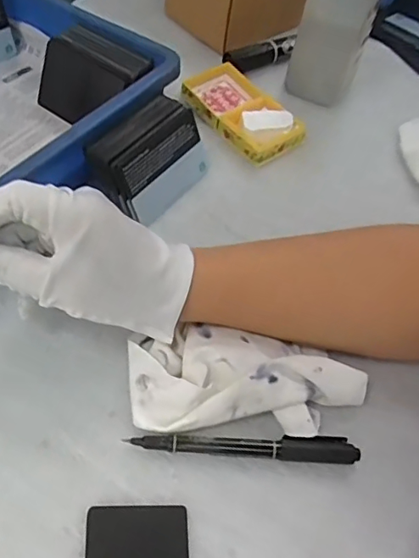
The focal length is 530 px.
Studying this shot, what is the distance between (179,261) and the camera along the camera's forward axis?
0.309 meters

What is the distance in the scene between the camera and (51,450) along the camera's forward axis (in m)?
0.296

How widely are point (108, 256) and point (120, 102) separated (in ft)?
0.528

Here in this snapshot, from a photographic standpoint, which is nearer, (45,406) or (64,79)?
(45,406)

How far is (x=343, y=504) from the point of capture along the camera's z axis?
298 mm

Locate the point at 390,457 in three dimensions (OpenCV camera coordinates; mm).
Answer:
(106, 107, 320)

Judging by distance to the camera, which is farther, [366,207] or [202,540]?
[366,207]

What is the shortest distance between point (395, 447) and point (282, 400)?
0.250 ft

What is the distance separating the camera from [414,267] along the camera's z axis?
32.8 cm

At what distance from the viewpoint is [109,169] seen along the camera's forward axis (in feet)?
1.244

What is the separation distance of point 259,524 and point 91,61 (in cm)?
36.3

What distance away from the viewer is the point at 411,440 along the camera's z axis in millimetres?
330

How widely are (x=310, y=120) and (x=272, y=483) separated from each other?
33.3cm

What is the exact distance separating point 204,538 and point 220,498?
2.4 centimetres

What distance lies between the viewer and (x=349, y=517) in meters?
0.294

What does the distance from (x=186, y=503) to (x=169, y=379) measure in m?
0.071

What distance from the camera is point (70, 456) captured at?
0.970 ft

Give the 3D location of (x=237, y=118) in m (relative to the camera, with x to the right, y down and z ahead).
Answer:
(0.021, -0.133, 0.466)

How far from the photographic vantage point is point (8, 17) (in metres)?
0.506

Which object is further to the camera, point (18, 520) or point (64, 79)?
point (64, 79)

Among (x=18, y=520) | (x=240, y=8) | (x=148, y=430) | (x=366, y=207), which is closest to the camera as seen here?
(x=18, y=520)

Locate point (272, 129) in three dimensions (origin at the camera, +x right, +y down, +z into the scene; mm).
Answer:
(50, -120, 456)

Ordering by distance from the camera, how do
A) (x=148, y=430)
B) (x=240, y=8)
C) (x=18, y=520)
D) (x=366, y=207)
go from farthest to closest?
1. (x=240, y=8)
2. (x=366, y=207)
3. (x=148, y=430)
4. (x=18, y=520)
